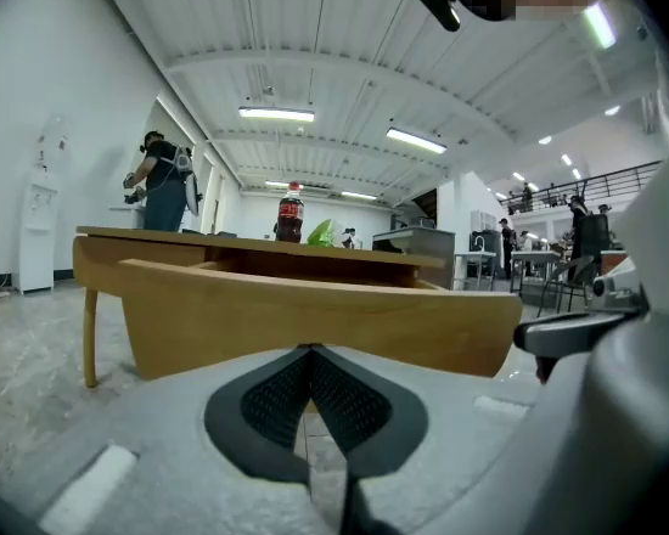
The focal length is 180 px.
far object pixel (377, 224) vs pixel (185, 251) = Pixel (377, 224).
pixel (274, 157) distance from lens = 4.11 m.
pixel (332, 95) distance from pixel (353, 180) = 3.19 m.
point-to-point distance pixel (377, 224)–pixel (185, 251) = 5.66 m.
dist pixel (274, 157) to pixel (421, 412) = 5.21 m.
